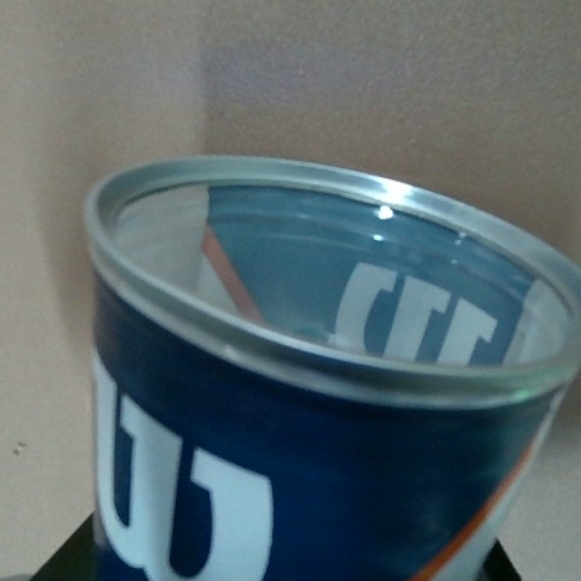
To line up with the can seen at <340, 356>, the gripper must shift right.
